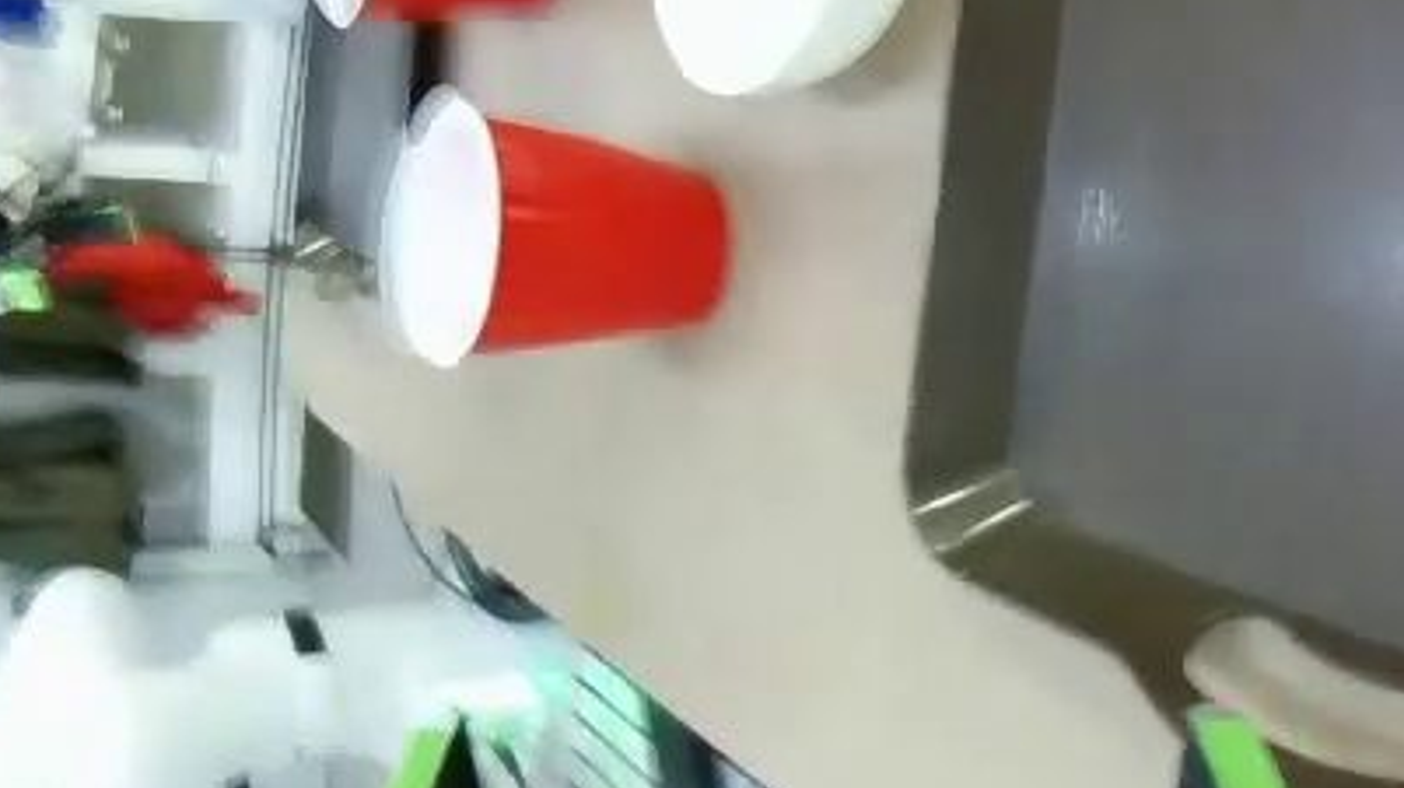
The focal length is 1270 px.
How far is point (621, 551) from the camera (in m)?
0.571
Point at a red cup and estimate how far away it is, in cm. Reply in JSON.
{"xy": [526, 236], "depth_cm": 42.9}
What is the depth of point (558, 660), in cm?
94.8
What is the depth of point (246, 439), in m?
4.237
